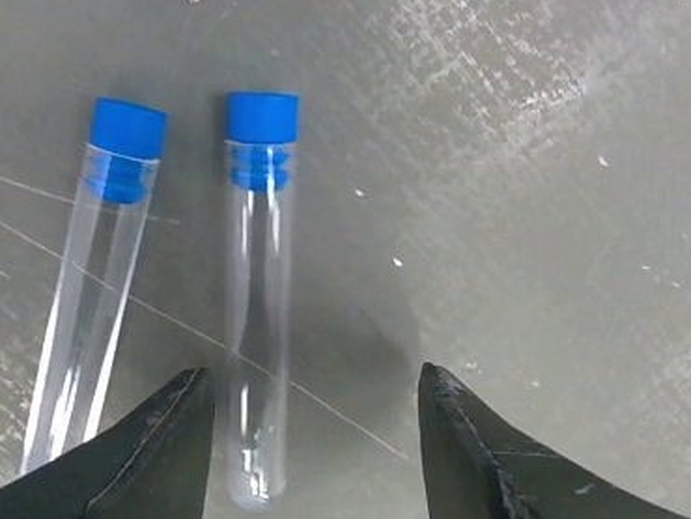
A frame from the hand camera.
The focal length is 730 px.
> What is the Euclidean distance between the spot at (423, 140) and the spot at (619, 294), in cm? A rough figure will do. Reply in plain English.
Straight-line distance, the spot at (423, 140) to the spot at (619, 294): 6 centimeters.
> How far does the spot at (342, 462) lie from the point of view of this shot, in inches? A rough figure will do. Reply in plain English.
The spot at (342, 462) is at a depth of 6 inches.
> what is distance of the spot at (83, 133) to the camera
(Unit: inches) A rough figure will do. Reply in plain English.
The spot at (83, 133) has a depth from the camera of 5 inches.
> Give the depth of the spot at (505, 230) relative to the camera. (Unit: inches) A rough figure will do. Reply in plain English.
Seen from the camera, the spot at (505, 230) lies at a depth of 6 inches.
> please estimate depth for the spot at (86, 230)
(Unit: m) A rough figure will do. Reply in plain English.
Along the camera's viewing axis, the spot at (86, 230) is 0.14 meters out.
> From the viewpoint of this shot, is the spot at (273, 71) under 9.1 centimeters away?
no
